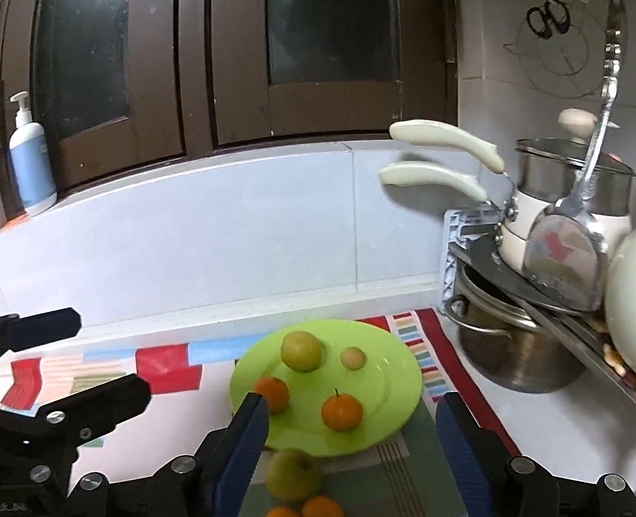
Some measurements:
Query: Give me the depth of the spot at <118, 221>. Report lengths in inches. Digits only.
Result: 15.3
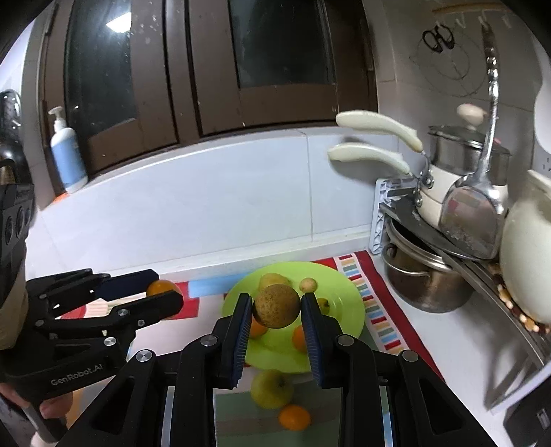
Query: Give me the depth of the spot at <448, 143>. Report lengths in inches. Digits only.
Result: 8.3
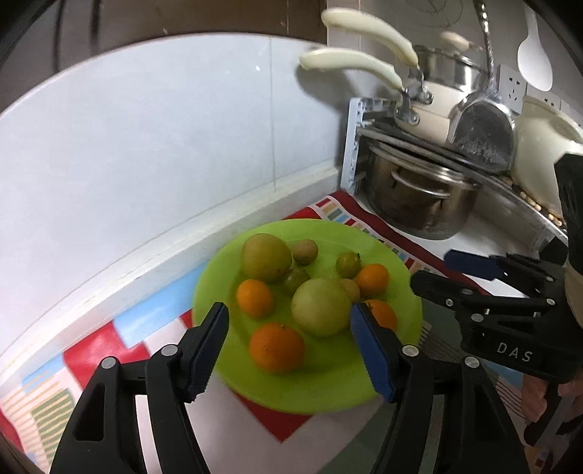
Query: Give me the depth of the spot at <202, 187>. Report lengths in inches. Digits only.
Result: 8.5
